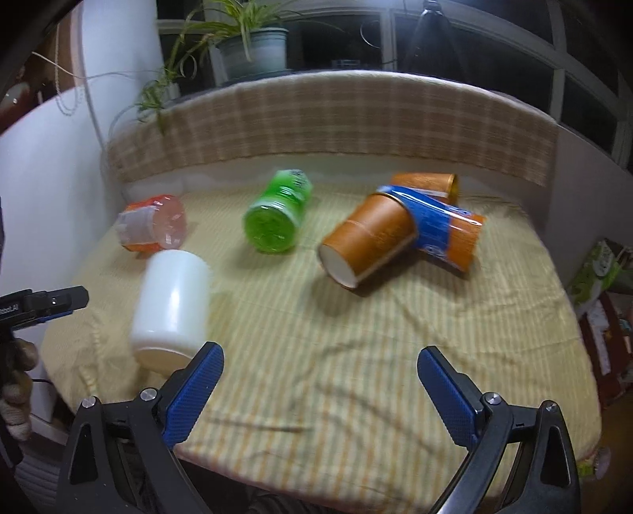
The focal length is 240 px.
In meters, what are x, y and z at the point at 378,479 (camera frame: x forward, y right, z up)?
(0.122, 0.042, -0.144)

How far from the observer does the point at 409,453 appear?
0.431 ft

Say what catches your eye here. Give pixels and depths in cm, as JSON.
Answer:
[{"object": "striped cloth", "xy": [356, 356], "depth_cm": 19.3}, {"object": "glossy white plastic cup", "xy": [171, 304], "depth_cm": 16.5}]

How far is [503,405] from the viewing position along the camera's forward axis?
0.179 ft

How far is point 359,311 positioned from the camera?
0.22m

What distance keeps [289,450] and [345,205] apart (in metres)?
0.31

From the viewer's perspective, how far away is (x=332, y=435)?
150 millimetres

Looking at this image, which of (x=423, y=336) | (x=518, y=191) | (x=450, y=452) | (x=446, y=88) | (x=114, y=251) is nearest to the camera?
(x=450, y=452)

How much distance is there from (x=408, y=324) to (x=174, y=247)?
322 millimetres

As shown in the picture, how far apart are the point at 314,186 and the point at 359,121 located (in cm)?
13.6

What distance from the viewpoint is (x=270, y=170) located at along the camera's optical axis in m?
0.40

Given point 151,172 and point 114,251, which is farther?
point 151,172

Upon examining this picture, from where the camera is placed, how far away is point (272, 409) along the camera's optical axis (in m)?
0.17

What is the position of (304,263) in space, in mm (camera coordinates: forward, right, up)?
(271, -16, 12)

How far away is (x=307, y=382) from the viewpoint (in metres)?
0.18

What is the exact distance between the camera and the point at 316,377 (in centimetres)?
18.2

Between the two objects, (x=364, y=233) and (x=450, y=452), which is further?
(x=364, y=233)

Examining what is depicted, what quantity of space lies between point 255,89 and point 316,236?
9.88 inches
